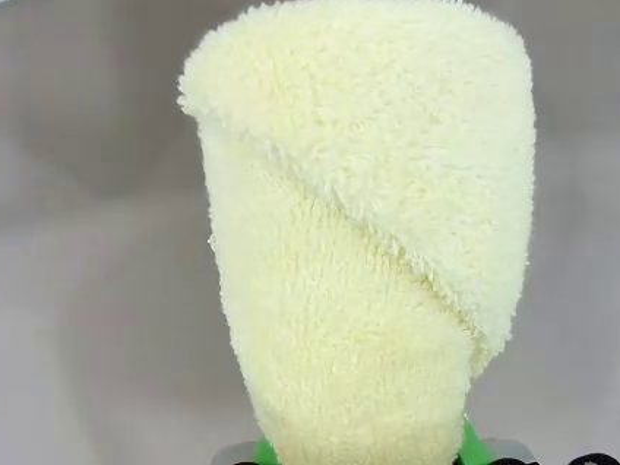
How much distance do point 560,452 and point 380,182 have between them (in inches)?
9.70

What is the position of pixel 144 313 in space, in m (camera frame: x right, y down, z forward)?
(-0.069, 0.033, 0.210)

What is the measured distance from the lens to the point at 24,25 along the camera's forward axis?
180 mm

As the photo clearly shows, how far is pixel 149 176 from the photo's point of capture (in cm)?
19.9

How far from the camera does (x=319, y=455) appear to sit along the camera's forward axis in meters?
0.104

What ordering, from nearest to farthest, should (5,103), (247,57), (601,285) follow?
(247,57) → (5,103) → (601,285)

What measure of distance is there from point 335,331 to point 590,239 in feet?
0.605

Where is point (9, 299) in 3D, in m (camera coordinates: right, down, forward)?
(-0.129, 0.026, 0.201)

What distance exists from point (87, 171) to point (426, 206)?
0.155 m

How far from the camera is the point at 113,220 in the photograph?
20.1 centimetres

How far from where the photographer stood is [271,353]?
0.100 meters

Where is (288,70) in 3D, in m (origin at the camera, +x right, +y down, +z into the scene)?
(-0.004, -0.025, 0.081)

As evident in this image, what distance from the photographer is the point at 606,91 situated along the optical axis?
211 mm

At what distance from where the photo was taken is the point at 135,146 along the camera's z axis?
196 mm

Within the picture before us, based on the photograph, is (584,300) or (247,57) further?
(584,300)

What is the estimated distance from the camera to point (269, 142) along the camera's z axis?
0.084 metres

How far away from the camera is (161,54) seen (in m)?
0.190

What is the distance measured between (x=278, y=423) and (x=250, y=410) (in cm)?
12.6

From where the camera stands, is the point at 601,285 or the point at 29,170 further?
the point at 601,285

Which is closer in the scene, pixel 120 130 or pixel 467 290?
pixel 467 290

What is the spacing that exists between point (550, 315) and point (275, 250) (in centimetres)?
18.8

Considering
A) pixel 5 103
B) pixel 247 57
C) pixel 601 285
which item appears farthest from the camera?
pixel 601 285
